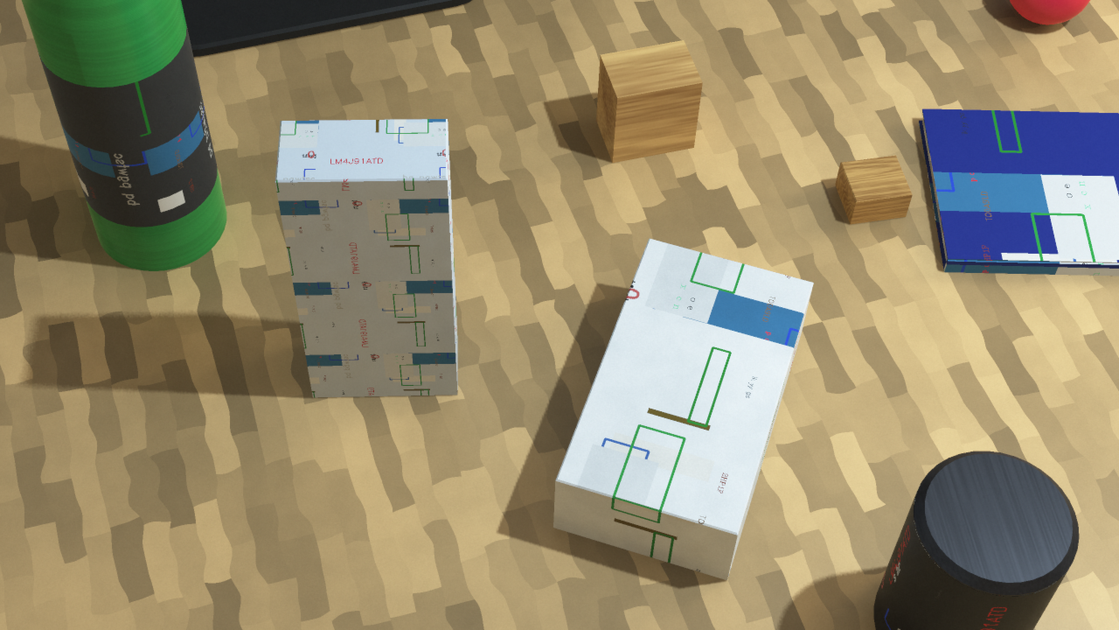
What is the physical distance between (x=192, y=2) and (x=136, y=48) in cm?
26.4

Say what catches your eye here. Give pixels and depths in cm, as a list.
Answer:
- block [873, 189]: 96.3 cm

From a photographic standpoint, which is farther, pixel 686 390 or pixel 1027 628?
pixel 686 390

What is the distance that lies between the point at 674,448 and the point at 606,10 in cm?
37.5

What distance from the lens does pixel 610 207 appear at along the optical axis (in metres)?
0.977

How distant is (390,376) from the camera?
87.7cm

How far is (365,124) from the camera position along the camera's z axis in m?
0.769

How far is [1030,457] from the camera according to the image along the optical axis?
2.885ft

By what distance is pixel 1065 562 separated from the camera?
2.360 feet

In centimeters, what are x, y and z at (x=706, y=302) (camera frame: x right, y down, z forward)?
(7.9, -0.7, 87.5)

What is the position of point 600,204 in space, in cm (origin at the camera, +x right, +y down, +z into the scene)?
(2.4, -6.6, 97.9)

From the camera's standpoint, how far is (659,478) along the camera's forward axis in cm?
80.9

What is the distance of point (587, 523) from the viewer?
0.831m

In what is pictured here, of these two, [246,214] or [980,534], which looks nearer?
[980,534]

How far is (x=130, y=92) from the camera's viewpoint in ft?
2.710

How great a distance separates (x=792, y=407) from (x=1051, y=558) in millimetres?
205

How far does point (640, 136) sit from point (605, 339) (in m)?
0.140
